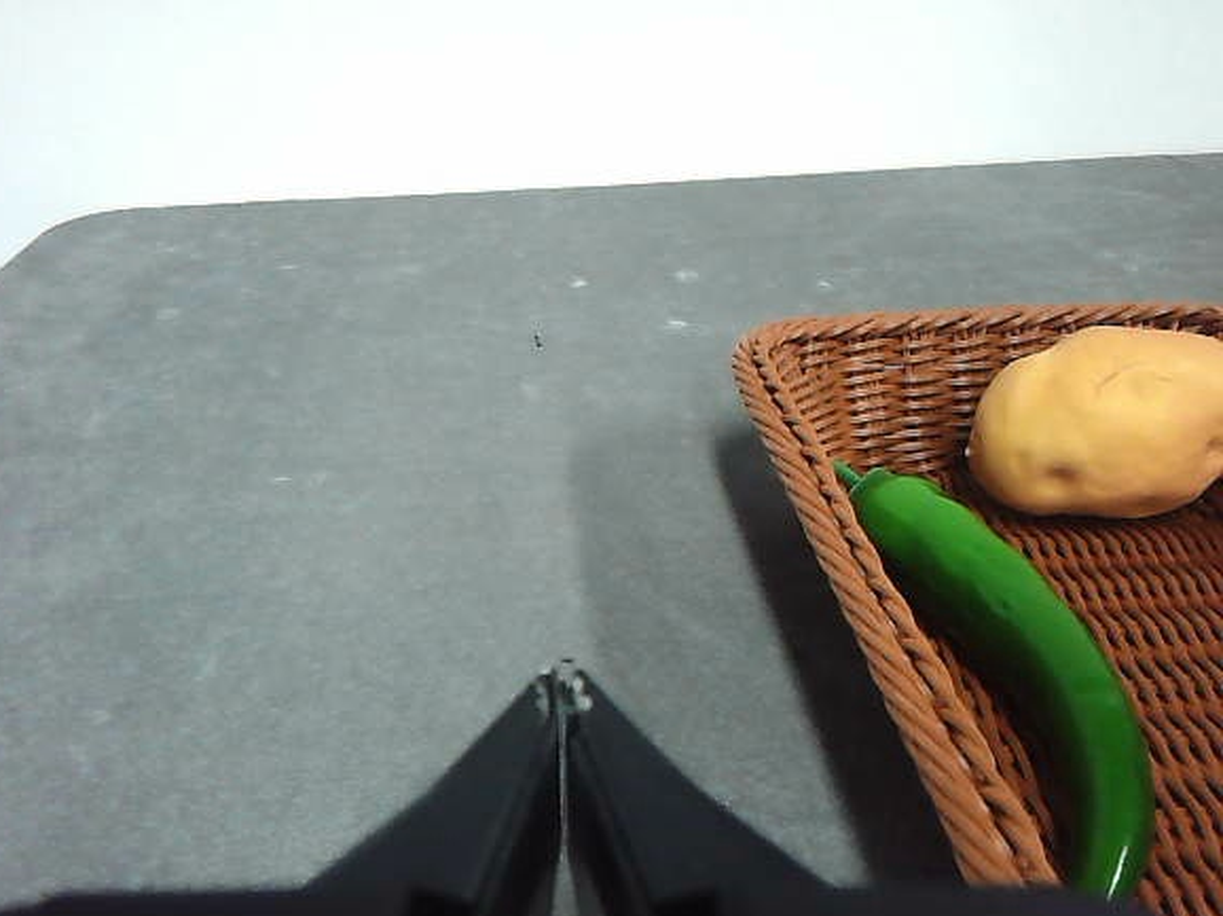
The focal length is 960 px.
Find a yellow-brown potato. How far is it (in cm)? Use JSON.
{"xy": [1103, 424], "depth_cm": 30.2}
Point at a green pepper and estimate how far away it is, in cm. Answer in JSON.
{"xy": [965, 580], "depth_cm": 27.6}
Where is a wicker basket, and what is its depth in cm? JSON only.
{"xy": [872, 390], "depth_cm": 37.3}
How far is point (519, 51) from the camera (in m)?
0.68
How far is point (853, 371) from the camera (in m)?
0.37
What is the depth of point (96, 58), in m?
0.66
